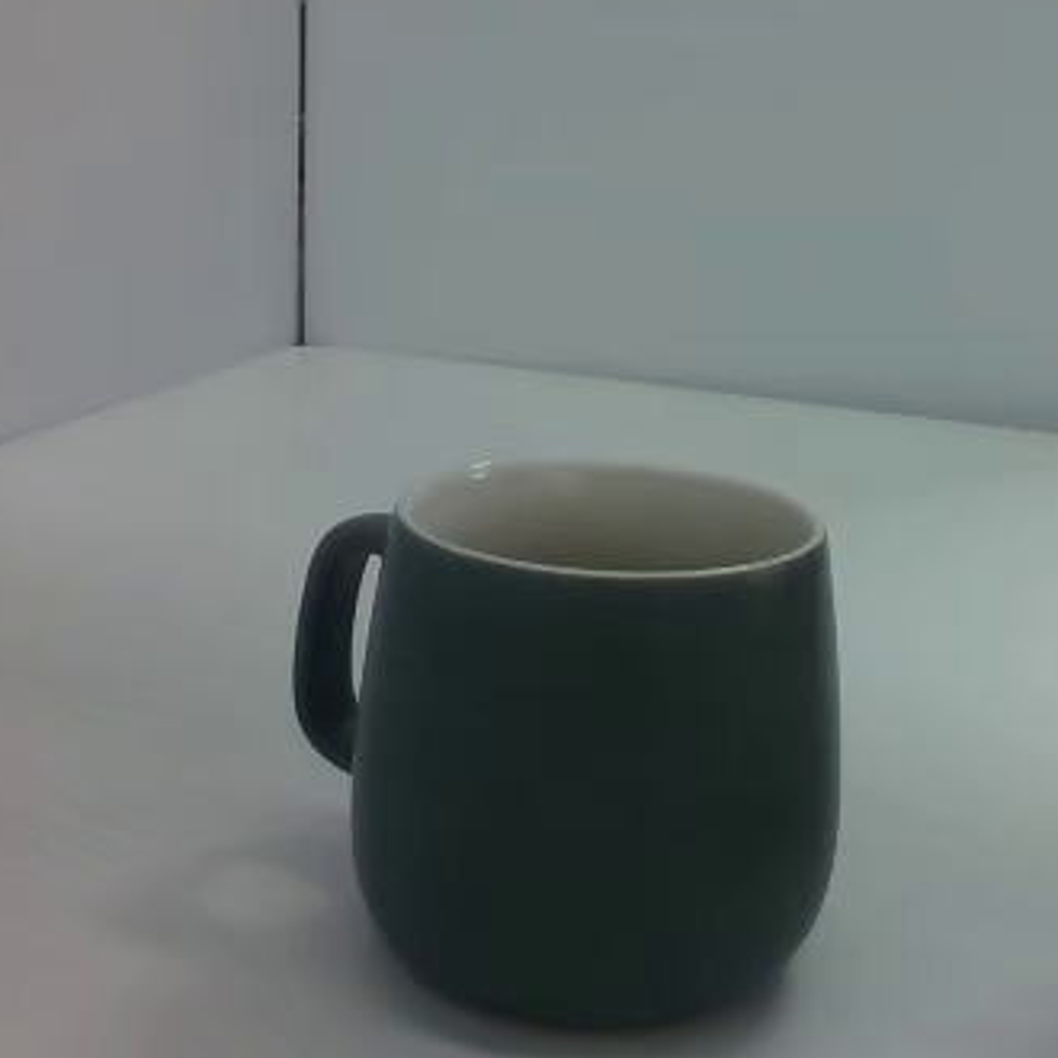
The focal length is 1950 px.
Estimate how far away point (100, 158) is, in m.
0.74
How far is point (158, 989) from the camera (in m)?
0.36
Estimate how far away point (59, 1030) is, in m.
0.35
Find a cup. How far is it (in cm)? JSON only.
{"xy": [581, 732], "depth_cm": 33.5}
